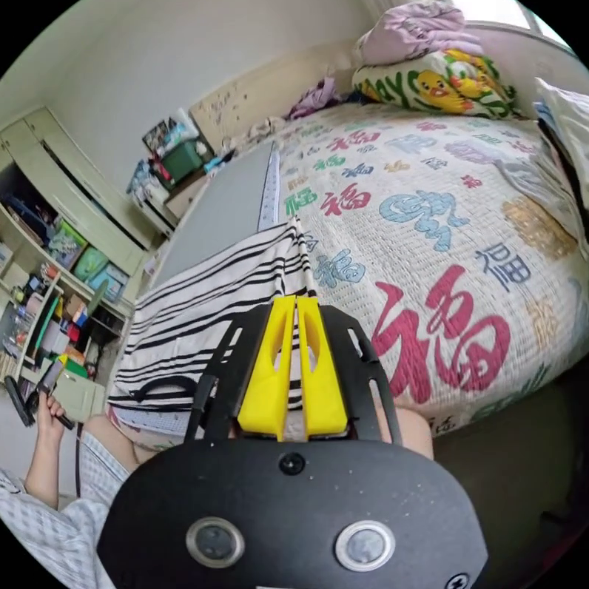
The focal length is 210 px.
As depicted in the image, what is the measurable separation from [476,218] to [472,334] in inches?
10.56

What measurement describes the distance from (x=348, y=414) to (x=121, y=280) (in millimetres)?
3413

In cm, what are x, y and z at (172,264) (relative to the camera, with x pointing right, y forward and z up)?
(-48.8, 75.2, 12.4)

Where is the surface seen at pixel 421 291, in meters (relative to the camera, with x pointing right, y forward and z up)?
(0.203, 0.299, 0.006)

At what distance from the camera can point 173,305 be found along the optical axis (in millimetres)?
549

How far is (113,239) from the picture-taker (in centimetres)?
226.8

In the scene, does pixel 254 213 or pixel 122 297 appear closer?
pixel 254 213

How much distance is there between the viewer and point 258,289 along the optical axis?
0.422 m

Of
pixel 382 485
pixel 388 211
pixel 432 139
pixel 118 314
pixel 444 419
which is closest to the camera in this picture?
pixel 382 485

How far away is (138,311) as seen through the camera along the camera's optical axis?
0.619 m

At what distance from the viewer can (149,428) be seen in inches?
13.79

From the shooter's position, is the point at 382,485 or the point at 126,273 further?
the point at 126,273

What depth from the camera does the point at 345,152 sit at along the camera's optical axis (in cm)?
70.8

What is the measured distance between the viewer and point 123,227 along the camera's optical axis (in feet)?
7.897

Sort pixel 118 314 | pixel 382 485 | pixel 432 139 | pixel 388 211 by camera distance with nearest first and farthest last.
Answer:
pixel 382 485, pixel 388 211, pixel 432 139, pixel 118 314

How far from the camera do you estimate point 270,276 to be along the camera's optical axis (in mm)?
429

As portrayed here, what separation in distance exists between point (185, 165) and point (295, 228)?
2.319 metres

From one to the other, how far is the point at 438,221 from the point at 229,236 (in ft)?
1.911

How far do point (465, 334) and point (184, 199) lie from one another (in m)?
2.546

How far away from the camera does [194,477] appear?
3.7 centimetres

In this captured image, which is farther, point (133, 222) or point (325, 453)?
point (133, 222)

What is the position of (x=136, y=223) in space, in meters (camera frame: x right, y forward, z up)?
(-2.434, 2.610, 1.130)

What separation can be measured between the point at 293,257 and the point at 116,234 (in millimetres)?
3272
